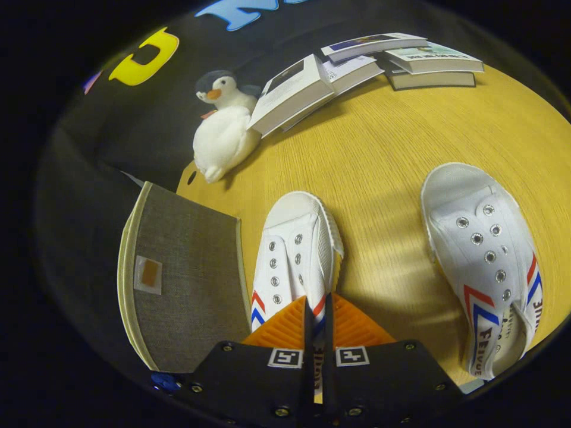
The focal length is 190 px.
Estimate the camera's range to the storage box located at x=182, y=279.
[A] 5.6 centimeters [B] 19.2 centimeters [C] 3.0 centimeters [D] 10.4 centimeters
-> B
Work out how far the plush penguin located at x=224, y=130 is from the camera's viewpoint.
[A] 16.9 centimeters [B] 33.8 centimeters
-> B
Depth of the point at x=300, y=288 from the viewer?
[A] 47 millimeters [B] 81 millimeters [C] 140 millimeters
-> C
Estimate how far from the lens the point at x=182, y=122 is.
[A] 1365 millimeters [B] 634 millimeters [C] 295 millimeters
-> B
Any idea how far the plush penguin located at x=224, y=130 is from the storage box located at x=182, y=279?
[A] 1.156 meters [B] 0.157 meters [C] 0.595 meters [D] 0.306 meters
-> D
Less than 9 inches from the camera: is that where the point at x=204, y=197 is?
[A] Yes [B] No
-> B
